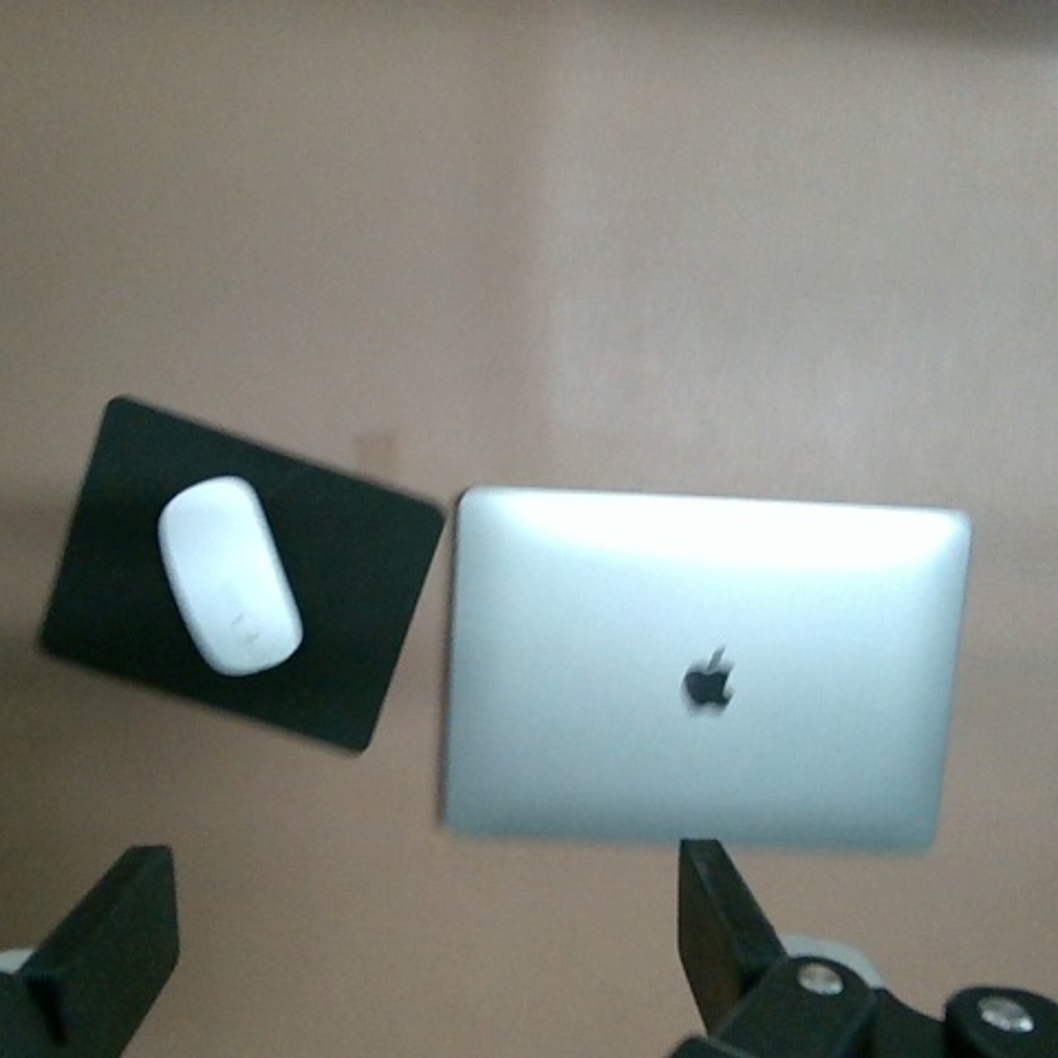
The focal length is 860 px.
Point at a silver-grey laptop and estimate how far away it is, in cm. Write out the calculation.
Position in the image: (682, 666)
Edges: (449, 658), (953, 682)
Size in the image = sqrt((953 - 449)**2 + (682 - 658)**2) = 505 px
Physical size ~ 30.4 cm
Depth = focal length * physical size / size in the image = 860 * 30.4 / 505 = 51.8 cm
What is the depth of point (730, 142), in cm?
47.9
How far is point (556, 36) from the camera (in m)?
0.471
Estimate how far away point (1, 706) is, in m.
0.509
